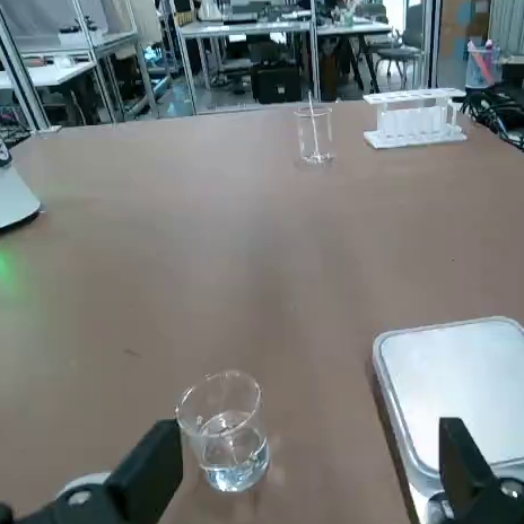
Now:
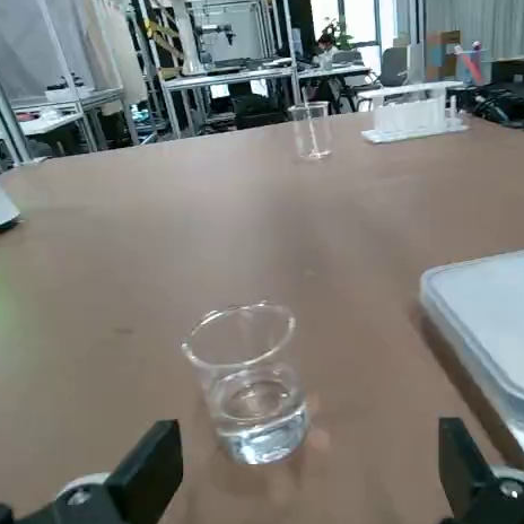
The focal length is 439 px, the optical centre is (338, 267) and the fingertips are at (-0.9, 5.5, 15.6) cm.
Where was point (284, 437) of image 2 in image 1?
[248, 474]
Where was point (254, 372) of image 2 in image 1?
[230, 419]
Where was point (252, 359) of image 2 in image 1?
[229, 410]
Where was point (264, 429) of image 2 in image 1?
[233, 469]
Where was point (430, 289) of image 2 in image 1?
[379, 354]
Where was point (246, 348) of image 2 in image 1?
[225, 404]
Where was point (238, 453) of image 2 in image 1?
[213, 482]
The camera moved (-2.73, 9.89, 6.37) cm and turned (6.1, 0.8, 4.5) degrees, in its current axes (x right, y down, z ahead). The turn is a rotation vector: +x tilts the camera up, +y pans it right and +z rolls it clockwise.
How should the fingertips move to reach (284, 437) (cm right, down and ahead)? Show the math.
Same point in image 1: (248, 474)
Lens distortion: small
Without the rotation = (248, 474) rotated by (-6.1, -0.8, -4.5) degrees = (255, 542)
Disparity in y = 542 - 437 = 105 px
Pixels from centre = 542 - 267 = 275 px
Depth = (focal length × move down - pixels from centre × move ahead) / disparity = (439 × 9.89 - 275 × 6.37) / 105 = (4341.71 - 1751.75) / 105 = 2589.96 / 105 = 24.7 cm
Right of the camera = (x - centre x) × depth / focal length = (284 - 338) × 24.7 / 439 = -3.0 cm
Down from the camera = (y - centre y) × depth / focal length = (437 - 267) × 24.7 / 439 = 9.6 cm
Offset = (right, down, depth) - fingertips = (-3.0, 9.6, 24.7) - (-0.9, 5.5, 15.6) = (-2.1, 4.1, 9.1) cm
Between the fingers? no
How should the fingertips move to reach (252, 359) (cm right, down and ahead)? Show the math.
Same point in image 1: (229, 410)
Lens distortion: small
Without the rotation = (229, 410) rotated by (-6.1, -0.8, -4.5) degrees = (232, 473)
Disparity in y = 473 - 359 = 114 px
Pixels from centre = 473 - 267 = 206 px
Depth = (focal length × move down - pixels from centre × move ahead) / disparity = (439 × 9.89 - 206 × 6.37) / 114 = (4341.71 - 1312.22) / 114 = 3029.49 / 114 = 26.6 cm
Right of the camera = (x - centre x) × depth / focal length = (252 - 338) × 26.6 / 439 = -5.2 cm
Down from the camera = (y - centre y) × depth / focal length = (359 - 267) × 26.6 / 439 = 5.6 cm
Offset = (right, down, depth) - fingertips = (-5.2, 5.6, 26.6) - (-0.9, 5.5, 15.6) = (-4.3, 0.1, 11.0) cm
Between the fingers? no
